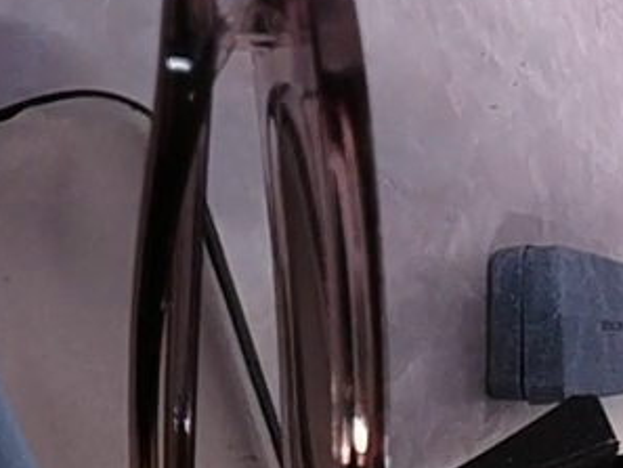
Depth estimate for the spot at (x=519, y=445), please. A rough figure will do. 0.19 m
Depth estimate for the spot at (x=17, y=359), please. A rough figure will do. 0.16 m
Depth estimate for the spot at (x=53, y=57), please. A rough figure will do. 0.18 m
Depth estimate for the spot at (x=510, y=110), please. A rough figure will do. 0.35 m
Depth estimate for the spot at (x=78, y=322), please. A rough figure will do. 0.17 m
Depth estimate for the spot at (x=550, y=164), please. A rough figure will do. 0.38 m
